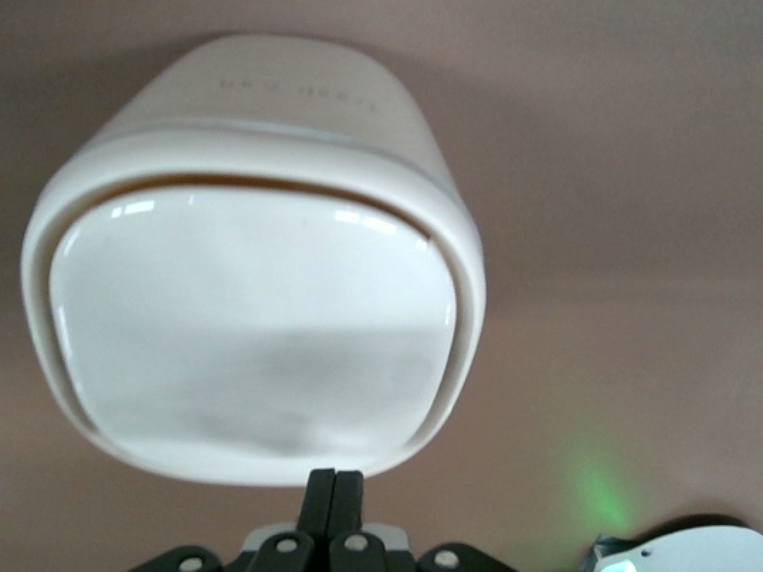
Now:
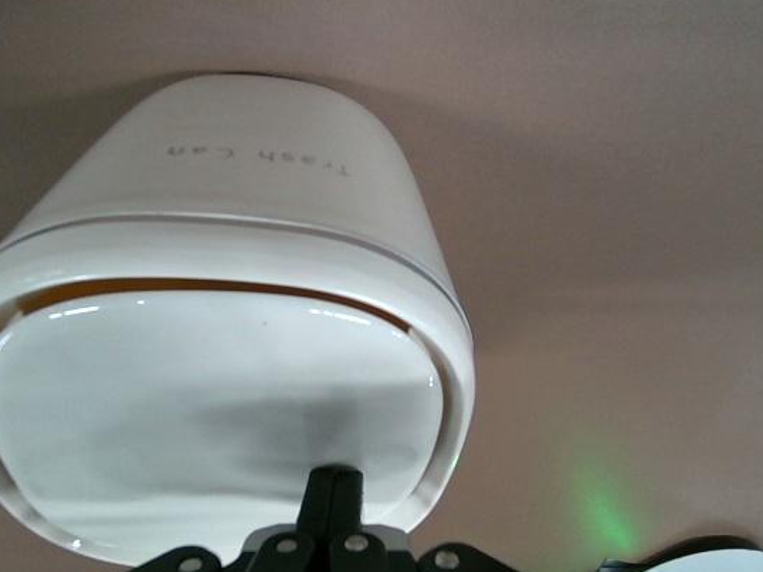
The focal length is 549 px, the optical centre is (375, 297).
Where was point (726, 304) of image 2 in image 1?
[720, 275]
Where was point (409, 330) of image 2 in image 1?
[431, 238]
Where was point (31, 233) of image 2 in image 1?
[103, 141]
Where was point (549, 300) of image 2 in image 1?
[552, 266]
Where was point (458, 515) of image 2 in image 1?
[459, 485]
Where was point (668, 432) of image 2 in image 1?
[663, 404]
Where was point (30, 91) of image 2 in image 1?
[78, 47]
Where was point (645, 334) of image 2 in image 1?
[643, 303]
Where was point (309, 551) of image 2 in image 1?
on the gripper
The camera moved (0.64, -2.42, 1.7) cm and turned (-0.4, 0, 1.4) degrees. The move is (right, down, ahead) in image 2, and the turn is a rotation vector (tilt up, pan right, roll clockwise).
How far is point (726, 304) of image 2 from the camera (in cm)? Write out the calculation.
In image 1: (720, 275)
Lens distortion: small
Corrected for the turn = (720, 275) rotated by (0.4, 0, -1.4) degrees = (719, 263)
Parallax in y = 263 - 304 = -41 px
Pixels from centre = 263 - 297 = -34 px
Depth = (focal length × move down - pixels from centre × move ahead) / parallax = (549 × (-2.42) - (-34) × 1.7) / (-41) = (-1328.58 - (-57.8)) / (-41) = -1270.78 / (-41) = 31.0 cm
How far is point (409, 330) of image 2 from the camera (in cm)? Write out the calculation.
In image 1: (431, 238)
Lens distortion: small
Corrected for the turn = (431, 238) rotated by (0.4, 0, -1.4) degrees = (430, 233)
Parallax in y = 233 - 330 = -97 px
Pixels from centre = 233 - 297 = -64 px
Depth = (focal length × move down - pixels from centre × move ahead) / parallax = (549 × (-2.42) - (-64) × 1.7) / (-97) = (-1328.58 - (-108.8)) / (-97) = -1219.78 / (-97) = 12.6 cm
